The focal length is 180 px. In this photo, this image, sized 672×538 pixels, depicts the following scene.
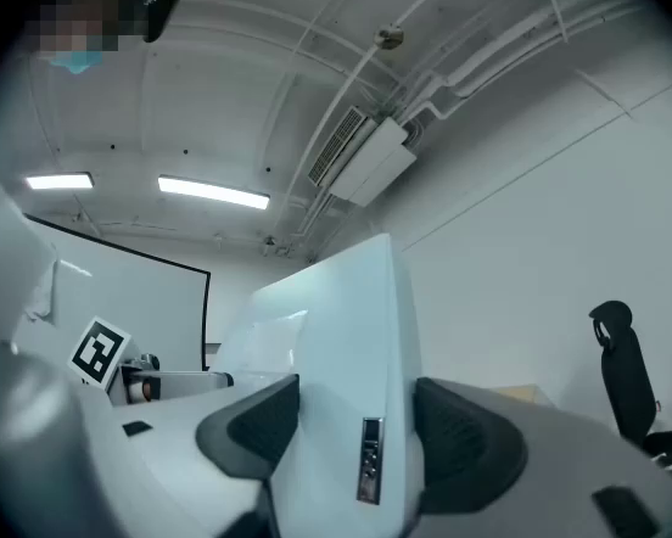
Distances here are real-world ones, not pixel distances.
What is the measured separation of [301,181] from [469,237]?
2.054 meters

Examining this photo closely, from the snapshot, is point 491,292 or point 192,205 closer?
point 491,292

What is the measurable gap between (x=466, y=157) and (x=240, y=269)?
10.786 feet

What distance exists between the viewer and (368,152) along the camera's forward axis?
1.526 m

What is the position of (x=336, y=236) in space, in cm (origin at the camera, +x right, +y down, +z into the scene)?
(0.7, -52.8, 299.6)

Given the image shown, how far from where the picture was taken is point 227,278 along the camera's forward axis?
271.4 cm

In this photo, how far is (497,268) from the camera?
0.994m

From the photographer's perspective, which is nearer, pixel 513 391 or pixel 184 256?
pixel 513 391

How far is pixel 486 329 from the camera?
3.239 feet

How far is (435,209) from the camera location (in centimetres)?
154.8

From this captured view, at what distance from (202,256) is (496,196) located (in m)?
3.697

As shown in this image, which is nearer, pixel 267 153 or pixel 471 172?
pixel 471 172

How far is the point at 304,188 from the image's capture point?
2.394 metres

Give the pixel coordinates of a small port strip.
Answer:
(370, 458)

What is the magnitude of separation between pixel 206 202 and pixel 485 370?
3.580 meters

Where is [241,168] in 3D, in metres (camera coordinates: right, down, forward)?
(-1.185, -1.257, 2.071)

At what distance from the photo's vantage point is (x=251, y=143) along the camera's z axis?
1826 mm

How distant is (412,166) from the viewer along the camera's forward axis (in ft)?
6.068
